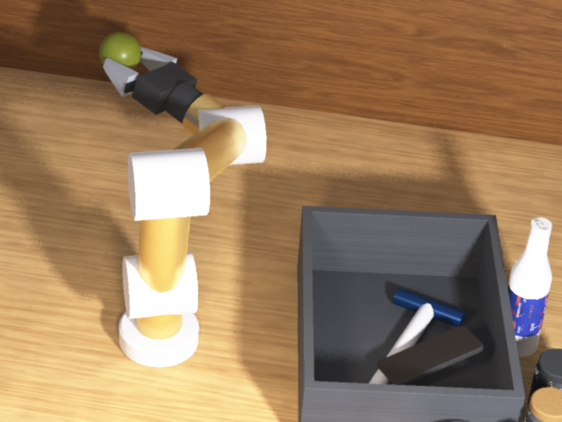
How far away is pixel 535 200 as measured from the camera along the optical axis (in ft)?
9.126

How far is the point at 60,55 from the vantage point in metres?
2.968

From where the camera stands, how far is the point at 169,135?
286.5cm

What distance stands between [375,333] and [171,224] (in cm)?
43.2

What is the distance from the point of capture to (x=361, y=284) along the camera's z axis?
8.456 ft

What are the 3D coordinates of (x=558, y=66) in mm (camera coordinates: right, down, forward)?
(475, -247, 2815)

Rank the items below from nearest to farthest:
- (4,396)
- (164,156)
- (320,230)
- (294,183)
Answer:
1. (164,156)
2. (4,396)
3. (320,230)
4. (294,183)

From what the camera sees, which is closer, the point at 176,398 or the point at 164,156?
the point at 164,156

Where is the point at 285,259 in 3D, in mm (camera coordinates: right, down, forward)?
(8, 78, 2618)

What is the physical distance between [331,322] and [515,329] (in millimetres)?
279

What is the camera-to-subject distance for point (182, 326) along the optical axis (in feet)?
7.967

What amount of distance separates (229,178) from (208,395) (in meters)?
0.519

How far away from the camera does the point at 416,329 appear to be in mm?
2466

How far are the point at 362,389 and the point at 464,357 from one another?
213 millimetres

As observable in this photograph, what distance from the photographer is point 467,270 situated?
2.597m

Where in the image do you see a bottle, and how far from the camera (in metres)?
[530,287], 2.389 metres

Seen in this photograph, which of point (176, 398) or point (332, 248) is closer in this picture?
point (176, 398)

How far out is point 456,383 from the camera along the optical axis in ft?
7.918
